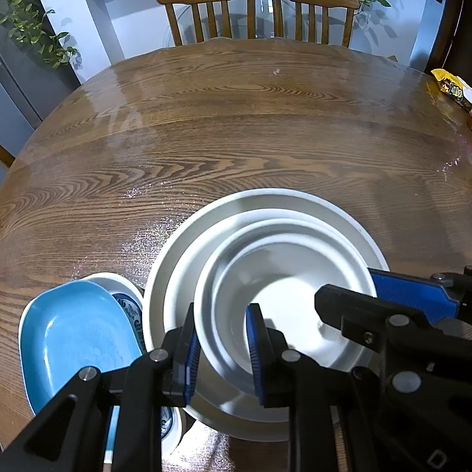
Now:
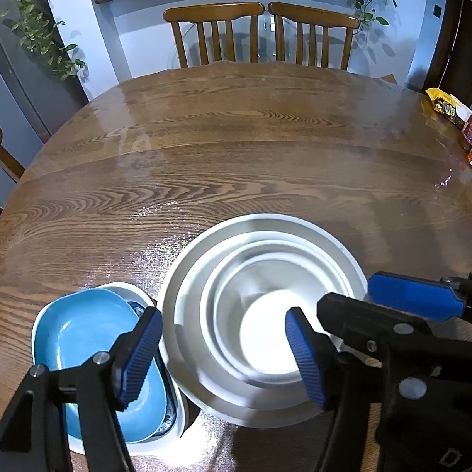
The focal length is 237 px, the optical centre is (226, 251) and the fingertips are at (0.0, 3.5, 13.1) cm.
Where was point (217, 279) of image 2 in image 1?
[216, 265]
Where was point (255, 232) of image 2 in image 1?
[259, 210]
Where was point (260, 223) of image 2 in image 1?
[266, 199]
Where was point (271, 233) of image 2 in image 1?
[279, 211]
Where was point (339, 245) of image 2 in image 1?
[358, 224]
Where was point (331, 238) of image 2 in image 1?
[348, 215]
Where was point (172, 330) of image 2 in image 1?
[162, 327]
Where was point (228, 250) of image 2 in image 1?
[227, 233]
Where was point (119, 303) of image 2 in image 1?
[104, 295]
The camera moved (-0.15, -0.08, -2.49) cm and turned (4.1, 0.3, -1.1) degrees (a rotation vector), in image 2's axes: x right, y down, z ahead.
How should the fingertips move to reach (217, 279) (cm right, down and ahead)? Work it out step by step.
Same point in image 1: (216, 265)
Lens distortion: small
Without the rotation = (216, 265) rotated by (-4.1, -0.3, 1.1) degrees = (214, 282)
Shift in x = 214 − 217 = -3 px, too small to triangulate
Depth ≈ 13.6 cm
Right of the camera = (x − centre x) × depth ÷ focal length = (217 − 226) × 13.6 ÷ 237 = -0.5 cm
Down from the camera = (y − centre y) × depth ÷ focal length = (279 − 251) × 13.6 ÷ 237 = 1.6 cm
Offset = (right, down, depth) − fingertips = (-0.5, 1.6, 13.6) − (0.0, 3.5, 13.1) = (-0.5, -1.9, 0.5) cm
If I closed now, would that point be between the fingertips? maybe
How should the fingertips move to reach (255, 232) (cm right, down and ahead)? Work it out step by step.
Same point in image 1: (259, 210)
Lens distortion: small
Without the rotation = (259, 210) rotated by (-4.1, -0.3, 1.1) degrees = (258, 228)
Shift in y = 228 − 232 = -4 px, too small to triangulate
Depth ≈ 16.0 cm
Right of the camera = (x − centre x) × depth ÷ focal length = (255 − 226) × 16.0 ÷ 237 = 2.0 cm
Down from the camera = (y − centre y) × depth ÷ focal length = (232 − 251) × 16.0 ÷ 237 = -1.3 cm
Offset = (right, down, depth) − fingertips = (2.0, -1.3, 16.0) − (0.0, 3.5, 13.1) = (2.0, -4.8, 2.9) cm
If I closed now, would that point be between the fingertips? no
